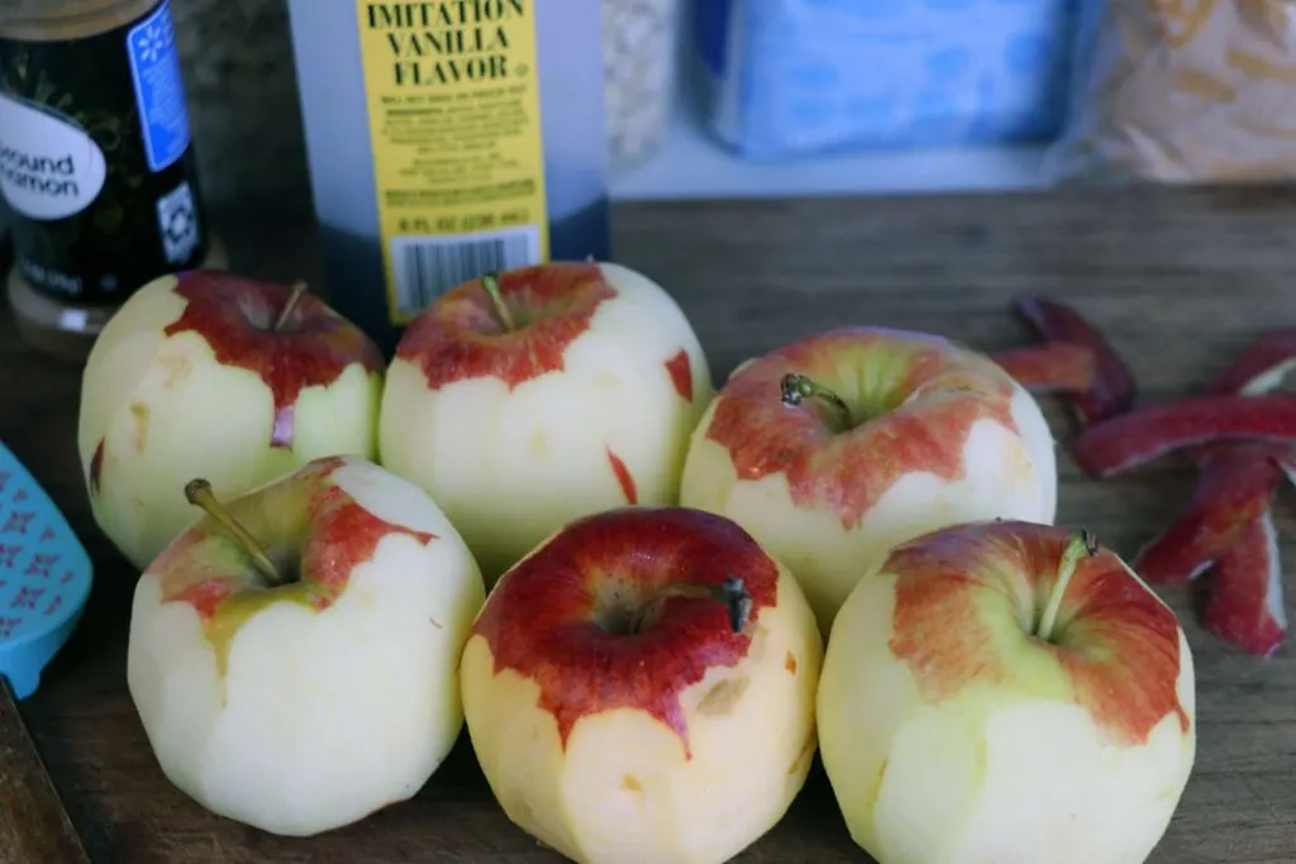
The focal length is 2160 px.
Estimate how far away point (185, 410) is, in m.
0.44
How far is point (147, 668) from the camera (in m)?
0.41
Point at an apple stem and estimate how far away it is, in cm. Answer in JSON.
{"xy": [1065, 581], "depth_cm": 38.9}
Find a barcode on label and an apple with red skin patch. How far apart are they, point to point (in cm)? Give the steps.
Barcode on label: at (454, 262), depth ≈ 50.3 cm
Apple with red skin patch: at (304, 647), depth ≈ 39.5 cm
Difference across the image ≈ 8.1 cm
Depth difference = 50.3 - 39.5 = 10.8 cm
Total distance = √(difference across the image² + depth difference²) = √(8.1² + 10.8²) = 13.5 cm
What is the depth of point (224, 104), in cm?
56.1
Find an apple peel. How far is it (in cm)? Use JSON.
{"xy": [1213, 514], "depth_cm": 48.0}
